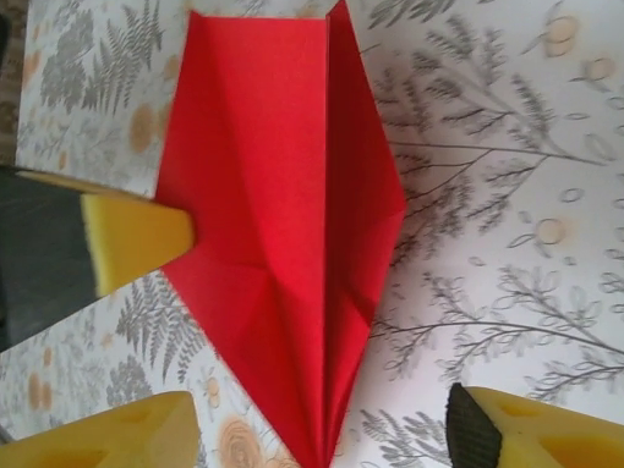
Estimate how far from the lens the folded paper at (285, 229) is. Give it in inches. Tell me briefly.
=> 6.7 in from the camera.
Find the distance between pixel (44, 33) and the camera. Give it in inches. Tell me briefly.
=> Estimated at 22.6 in.
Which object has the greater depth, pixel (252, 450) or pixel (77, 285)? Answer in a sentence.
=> Pixel (252, 450) sits farther back.
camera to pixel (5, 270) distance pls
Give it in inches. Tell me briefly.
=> About 6.2 in.
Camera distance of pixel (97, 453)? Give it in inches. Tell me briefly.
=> Around 2.8 in.
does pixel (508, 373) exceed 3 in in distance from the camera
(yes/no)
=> yes
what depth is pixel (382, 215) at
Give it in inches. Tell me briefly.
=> Roughly 6.7 in.
